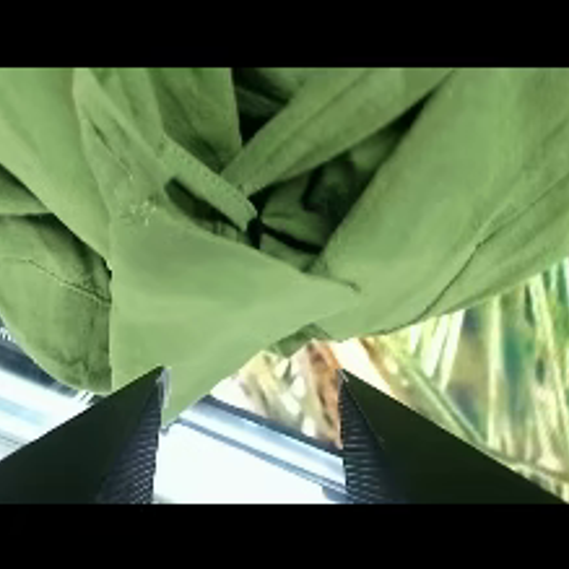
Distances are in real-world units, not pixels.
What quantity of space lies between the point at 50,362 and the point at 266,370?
0.12 metres

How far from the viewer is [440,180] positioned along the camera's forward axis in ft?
0.60

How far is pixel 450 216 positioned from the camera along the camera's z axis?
0.629 feet

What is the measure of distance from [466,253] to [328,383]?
0.15 m

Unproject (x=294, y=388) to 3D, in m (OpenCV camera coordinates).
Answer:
(0.006, 0.059, 0.336)

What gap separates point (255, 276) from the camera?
0.17 meters

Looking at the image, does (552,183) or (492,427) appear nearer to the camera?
(552,183)

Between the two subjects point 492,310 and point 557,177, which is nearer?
point 557,177

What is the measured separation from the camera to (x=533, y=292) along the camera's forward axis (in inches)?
12.37

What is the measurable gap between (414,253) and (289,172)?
4.8 centimetres

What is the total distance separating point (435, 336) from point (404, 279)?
13.0 cm

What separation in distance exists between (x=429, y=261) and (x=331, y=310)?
0.118ft

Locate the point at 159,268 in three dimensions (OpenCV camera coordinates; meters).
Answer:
(-0.037, -0.005, 0.176)

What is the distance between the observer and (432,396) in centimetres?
33.2

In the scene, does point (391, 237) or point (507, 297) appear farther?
point (507, 297)

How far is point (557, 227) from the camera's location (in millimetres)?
206

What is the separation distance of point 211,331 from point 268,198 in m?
0.05

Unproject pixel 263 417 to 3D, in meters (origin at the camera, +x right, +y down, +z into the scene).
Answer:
(-0.012, 0.077, 0.340)

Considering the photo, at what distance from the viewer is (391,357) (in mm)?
329

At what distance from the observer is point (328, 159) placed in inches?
7.69

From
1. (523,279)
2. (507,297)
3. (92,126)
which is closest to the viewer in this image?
(92,126)

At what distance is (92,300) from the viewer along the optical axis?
0.834ft

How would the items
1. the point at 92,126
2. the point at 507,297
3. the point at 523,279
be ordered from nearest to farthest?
the point at 92,126, the point at 523,279, the point at 507,297
